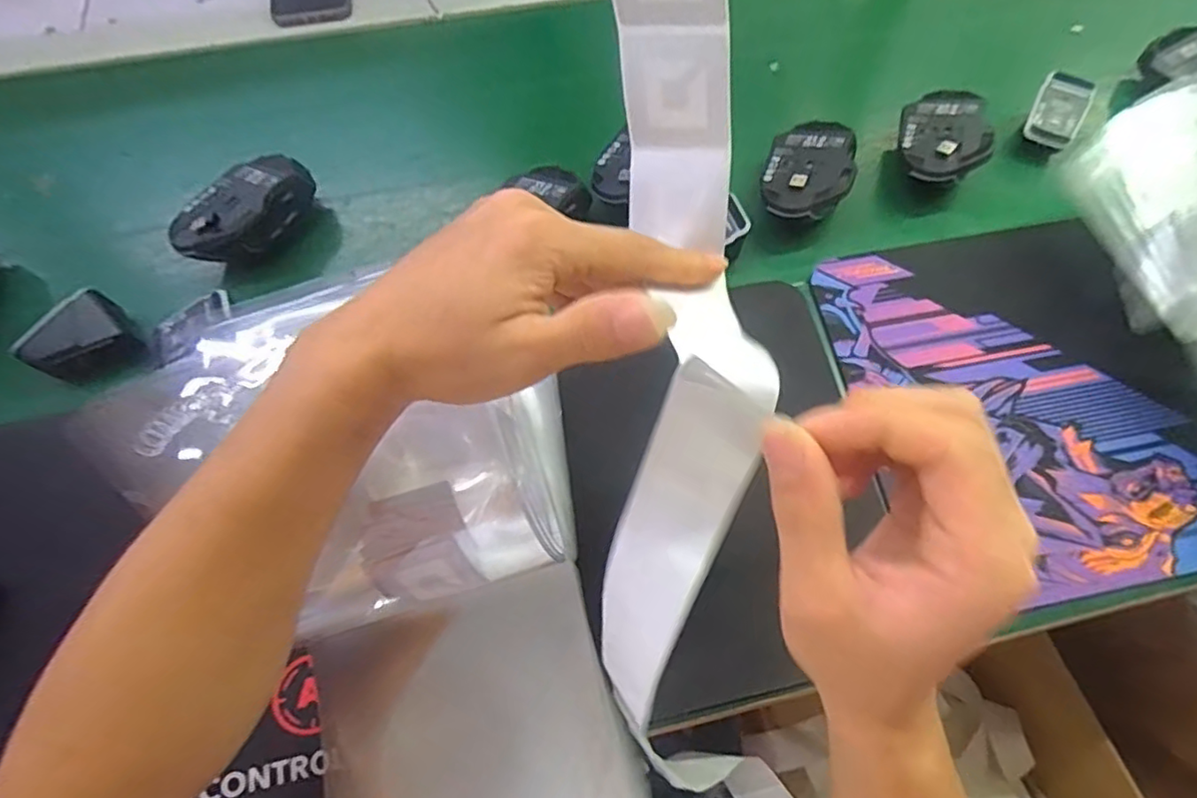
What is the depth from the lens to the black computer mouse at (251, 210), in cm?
49.8
